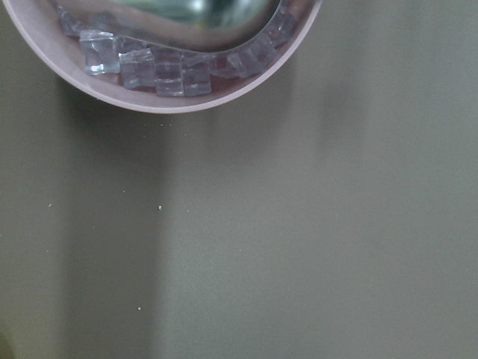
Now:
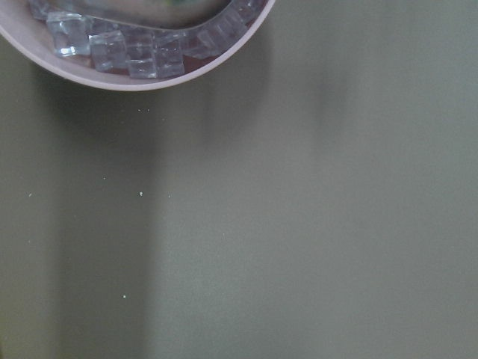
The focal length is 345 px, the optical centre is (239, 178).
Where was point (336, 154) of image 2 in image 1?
[354, 174]
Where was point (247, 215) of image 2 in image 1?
[263, 232]
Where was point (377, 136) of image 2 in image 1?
[395, 158]
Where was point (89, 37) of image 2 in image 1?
[119, 54]
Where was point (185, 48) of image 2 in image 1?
[214, 68]
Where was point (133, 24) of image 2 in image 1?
[165, 45]
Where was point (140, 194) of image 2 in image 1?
[159, 207]
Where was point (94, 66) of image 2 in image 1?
[122, 83]
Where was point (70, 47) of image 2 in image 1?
[100, 64]
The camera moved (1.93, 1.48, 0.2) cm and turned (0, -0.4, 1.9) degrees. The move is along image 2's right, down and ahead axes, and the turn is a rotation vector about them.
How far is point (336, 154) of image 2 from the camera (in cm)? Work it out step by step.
Match in image 1: (354, 174)
Lens distortion: small
With the camera's turn undone = (354, 174) rotated by (0, 0.4, -1.9) degrees = (356, 170)
Parallax in x = 356 - 336 = 20 px
Pixels from centre = 356 - 239 = 117 px
Depth = (focal length * move right - pixels from centre * move ahead) / parallax = (345 * 1.93 - 117 * 0.2) / 20 = (665.85 - 23.4) / 20 = 642.45 / 20 = 32.1 cm
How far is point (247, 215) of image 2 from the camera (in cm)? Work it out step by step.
Match in image 1: (263, 232)
Lens distortion: small
With the camera's turn undone = (263, 232) rotated by (0, 0.4, -1.9) degrees = (267, 231)
Parallax in x = 267 - 247 = 20 px
Pixels from centre = 267 - 239 = 28 px
Depth = (focal length * move right - pixels from centre * move ahead) / parallax = (345 * 1.93 - 28 * 0.2) / 20 = (665.85 - 5.6) / 20 = 660.25 / 20 = 33.0 cm
